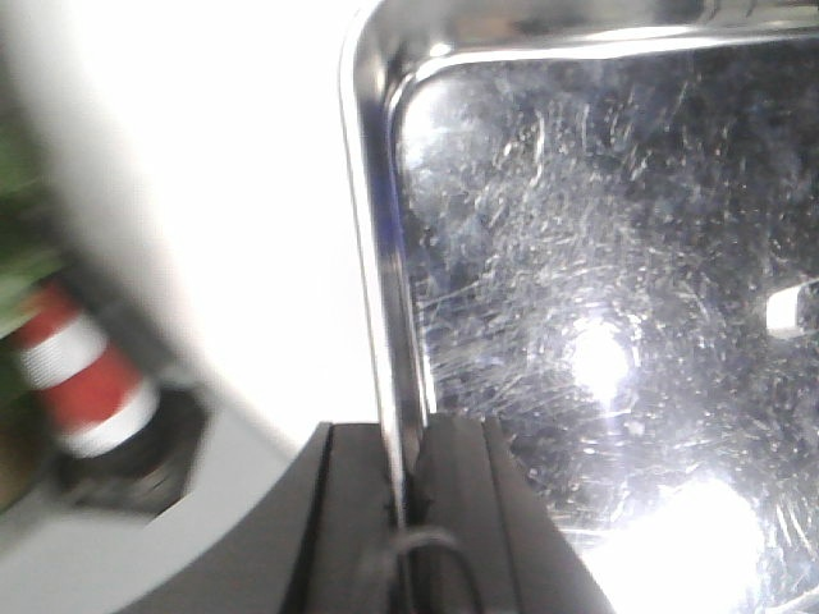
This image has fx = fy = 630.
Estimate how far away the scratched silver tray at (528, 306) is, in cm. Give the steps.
True size ≈ 12.8 cm
Edge pixels: (369, 306), (810, 306)
Size in the image = 810 - 369 = 441 px
Depth = focal length · true size / size in the image = 630 · 12.8 / 441 = 18.3 cm
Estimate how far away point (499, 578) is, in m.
0.072
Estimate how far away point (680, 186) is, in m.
0.182
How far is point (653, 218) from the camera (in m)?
0.182
